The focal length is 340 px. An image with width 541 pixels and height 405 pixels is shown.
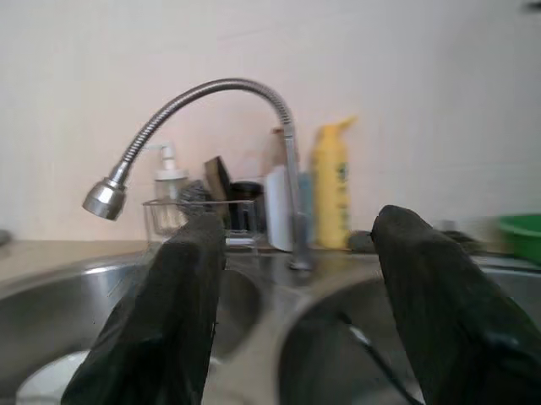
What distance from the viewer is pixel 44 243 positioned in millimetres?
748

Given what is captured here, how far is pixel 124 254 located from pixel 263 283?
327mm

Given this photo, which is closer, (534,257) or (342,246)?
(534,257)

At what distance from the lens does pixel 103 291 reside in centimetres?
53.0

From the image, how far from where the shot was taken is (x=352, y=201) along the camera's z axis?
540 mm

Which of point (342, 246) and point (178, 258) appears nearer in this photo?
point (178, 258)

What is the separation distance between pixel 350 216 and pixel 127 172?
32.8 cm

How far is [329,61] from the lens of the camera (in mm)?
529

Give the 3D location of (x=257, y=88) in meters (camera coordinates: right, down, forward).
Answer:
(-0.017, -0.141, 0.438)

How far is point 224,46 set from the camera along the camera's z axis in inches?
22.70

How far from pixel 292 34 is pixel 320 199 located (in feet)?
0.88

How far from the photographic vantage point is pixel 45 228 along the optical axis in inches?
30.39

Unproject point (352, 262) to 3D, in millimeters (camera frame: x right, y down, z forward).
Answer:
(115, 92, 485)

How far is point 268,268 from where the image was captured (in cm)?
48.9

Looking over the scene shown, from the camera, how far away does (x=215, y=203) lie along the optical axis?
538mm

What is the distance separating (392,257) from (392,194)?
1.528 ft

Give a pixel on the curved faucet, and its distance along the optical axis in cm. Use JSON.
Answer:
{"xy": [211, 89], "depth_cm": 42.2}
